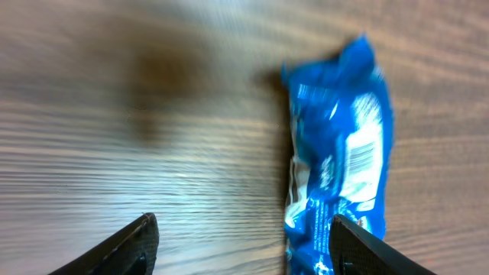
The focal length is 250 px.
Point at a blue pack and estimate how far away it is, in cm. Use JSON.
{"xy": [341, 121], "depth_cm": 11.2}
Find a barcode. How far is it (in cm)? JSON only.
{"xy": [361, 160], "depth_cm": 11.8}
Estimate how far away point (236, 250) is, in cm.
16.0
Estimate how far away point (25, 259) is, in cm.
13.1
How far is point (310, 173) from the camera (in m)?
0.123
